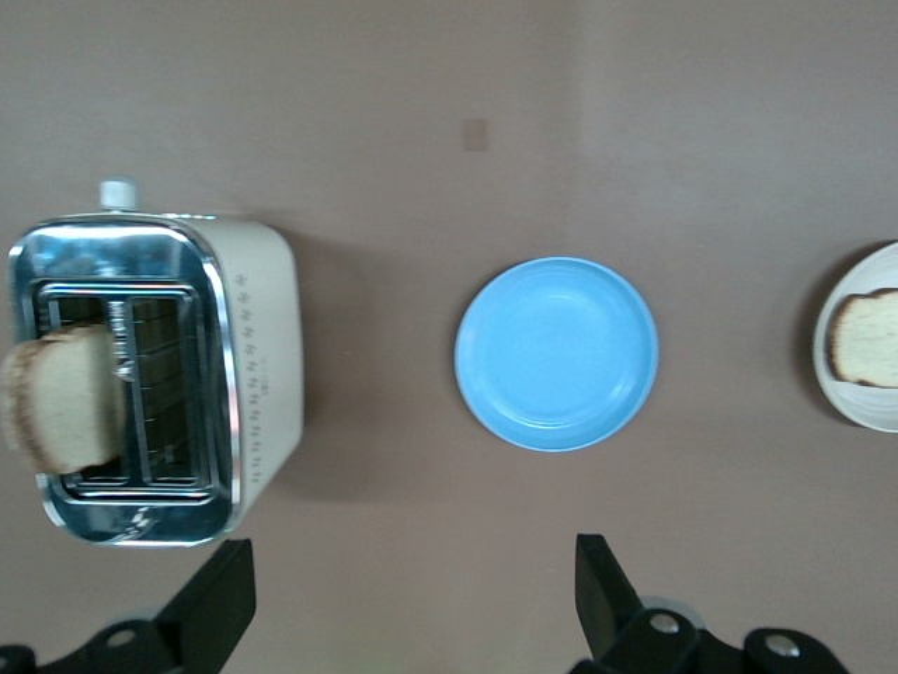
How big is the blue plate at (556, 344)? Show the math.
Actual size ≈ 20.1 cm
Edge pixels: (455, 354), (657, 354)
Size in pixels = 657 - 455 = 202 px
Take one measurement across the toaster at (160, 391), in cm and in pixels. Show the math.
Actual size ≈ 24.4 cm
Edge pixels: (149, 216), (171, 545)
Size in pixels = sqrt((171 - 149)^2 + (545 - 216)^2) = 330 px
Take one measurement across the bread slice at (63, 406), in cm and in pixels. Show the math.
Actual size ≈ 9.6 cm
Edge pixels: (45, 336), (80, 469)
Size in pixels = sqrt((80 - 45)^2 + (469 - 336)^2) = 138 px
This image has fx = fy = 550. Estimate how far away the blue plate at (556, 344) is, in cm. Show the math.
Depth = focal length * actual size / size in pixels = 550 * 20.1 / 202 = 54.7 cm
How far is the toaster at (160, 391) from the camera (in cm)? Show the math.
Depth = focal length * actual size / size in pixels = 550 * 24.4 / 330 = 40.7 cm
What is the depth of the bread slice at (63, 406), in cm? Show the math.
Depth = focal length * actual size / size in pixels = 550 * 9.6 / 138 = 38.3 cm
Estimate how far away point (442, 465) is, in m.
0.587
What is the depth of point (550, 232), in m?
0.537
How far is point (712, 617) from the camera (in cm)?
62.2
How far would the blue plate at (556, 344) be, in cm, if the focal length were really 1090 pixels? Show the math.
Depth = focal length * actual size / size in pixels = 1090 * 20.1 / 202 = 108.5 cm
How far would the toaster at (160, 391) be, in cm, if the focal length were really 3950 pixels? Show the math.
Depth = focal length * actual size / size in pixels = 3950 * 24.4 / 330 = 292.1 cm
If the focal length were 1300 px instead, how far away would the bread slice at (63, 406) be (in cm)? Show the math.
Depth = focal length * actual size / size in pixels = 1300 * 9.6 / 138 = 90.4 cm
